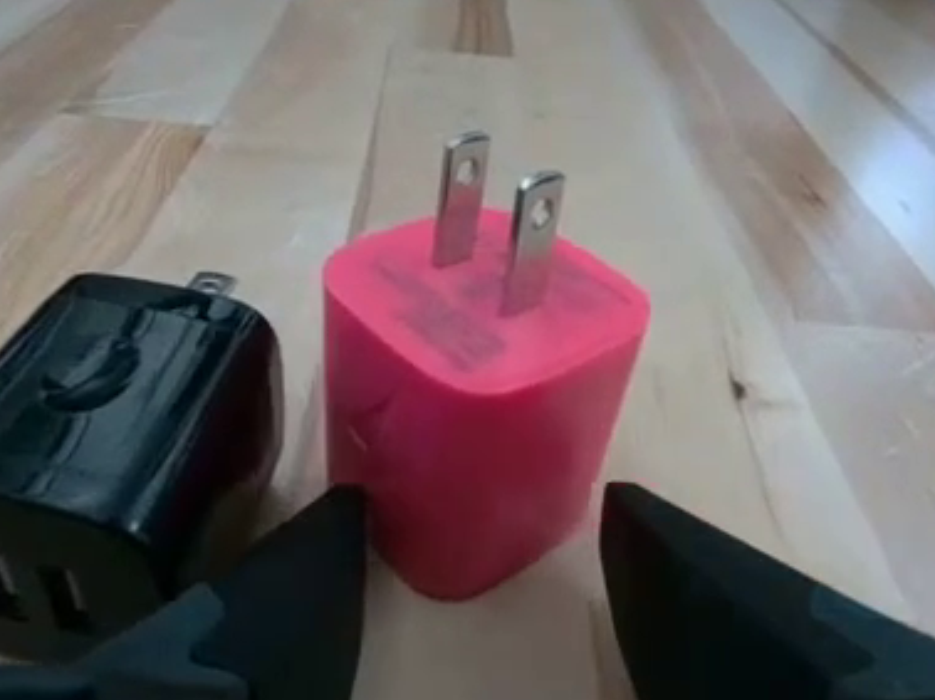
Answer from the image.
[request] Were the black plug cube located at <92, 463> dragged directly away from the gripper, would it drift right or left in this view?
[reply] left
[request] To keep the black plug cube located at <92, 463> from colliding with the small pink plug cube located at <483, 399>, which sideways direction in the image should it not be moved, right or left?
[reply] right
